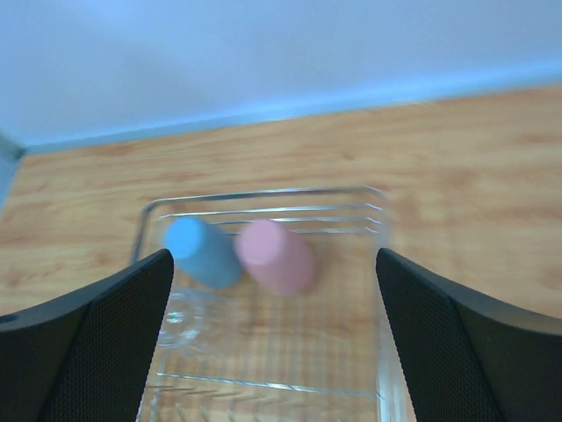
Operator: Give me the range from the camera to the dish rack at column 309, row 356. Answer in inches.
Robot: About 16.6 inches.
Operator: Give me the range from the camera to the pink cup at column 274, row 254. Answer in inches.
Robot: About 14.0 inches.
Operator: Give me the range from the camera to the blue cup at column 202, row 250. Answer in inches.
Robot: About 15.3 inches.
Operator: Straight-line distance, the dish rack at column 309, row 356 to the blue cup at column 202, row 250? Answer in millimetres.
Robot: Somewhere around 188 millimetres.
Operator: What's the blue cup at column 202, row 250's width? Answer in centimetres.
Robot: About 6.5 centimetres, judging by the image.
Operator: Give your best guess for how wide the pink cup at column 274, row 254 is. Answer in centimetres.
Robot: Around 6.9 centimetres across.
